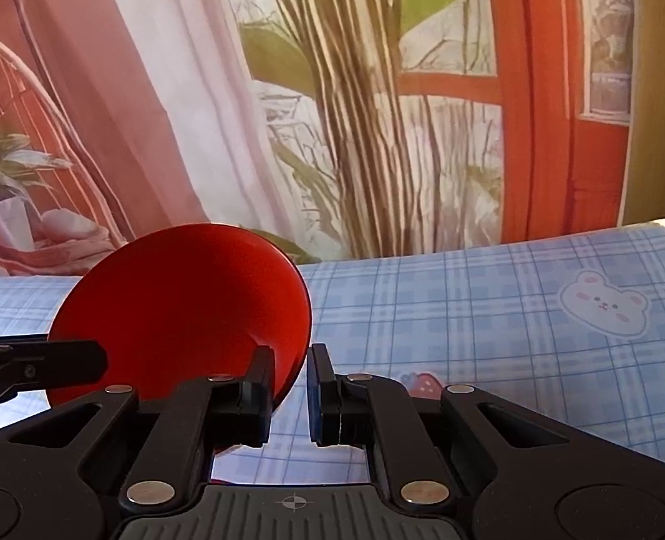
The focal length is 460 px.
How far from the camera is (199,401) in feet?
0.279

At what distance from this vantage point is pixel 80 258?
1.819 feet

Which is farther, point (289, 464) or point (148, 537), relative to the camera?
point (289, 464)

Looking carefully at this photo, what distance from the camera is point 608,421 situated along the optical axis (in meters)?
0.221

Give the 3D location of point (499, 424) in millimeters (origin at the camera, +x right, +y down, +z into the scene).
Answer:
(31, 29, 80)

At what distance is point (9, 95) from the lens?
0.392 metres

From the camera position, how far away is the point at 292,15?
1.013 feet

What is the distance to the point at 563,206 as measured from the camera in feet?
1.156

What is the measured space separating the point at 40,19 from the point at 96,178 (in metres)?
0.191

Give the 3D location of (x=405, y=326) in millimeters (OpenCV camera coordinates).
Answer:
(49, 38, 309)

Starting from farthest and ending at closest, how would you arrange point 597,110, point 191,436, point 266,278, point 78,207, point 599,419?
point 78,207 → point 597,110 → point 599,419 → point 266,278 → point 191,436

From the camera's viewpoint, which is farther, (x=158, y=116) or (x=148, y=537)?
(x=158, y=116)

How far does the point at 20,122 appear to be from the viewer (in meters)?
0.415

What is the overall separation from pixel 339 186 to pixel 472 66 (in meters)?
0.162

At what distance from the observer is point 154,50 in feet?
1.130

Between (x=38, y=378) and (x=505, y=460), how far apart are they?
161mm

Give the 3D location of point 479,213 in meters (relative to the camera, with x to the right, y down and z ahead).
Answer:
(0.127, -0.047, 0.386)

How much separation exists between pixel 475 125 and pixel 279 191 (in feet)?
0.629

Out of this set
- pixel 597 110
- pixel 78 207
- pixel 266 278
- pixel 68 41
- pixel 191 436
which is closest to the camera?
pixel 191 436

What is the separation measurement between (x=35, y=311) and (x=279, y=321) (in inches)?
14.61

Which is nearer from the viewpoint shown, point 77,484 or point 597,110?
point 77,484

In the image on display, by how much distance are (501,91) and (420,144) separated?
8.0cm

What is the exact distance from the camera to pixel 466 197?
0.380 meters
